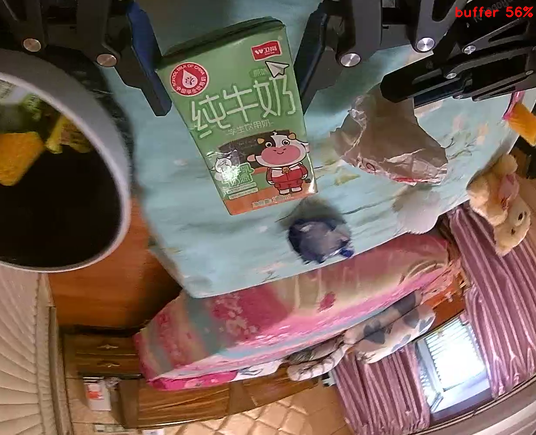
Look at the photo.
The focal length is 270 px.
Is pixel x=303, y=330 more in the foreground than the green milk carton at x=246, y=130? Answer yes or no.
No

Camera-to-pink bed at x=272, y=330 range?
About 72.2 centimetres

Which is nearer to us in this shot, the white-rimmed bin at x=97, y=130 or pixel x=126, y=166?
The white-rimmed bin at x=97, y=130

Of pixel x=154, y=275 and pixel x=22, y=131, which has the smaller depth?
Pixel x=22, y=131

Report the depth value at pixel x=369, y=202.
About 31.6 centimetres

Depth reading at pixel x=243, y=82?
About 7.3 centimetres

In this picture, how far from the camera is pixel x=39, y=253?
About 15.6 centimetres

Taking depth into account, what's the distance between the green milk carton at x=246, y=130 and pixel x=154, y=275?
About 124.4 centimetres

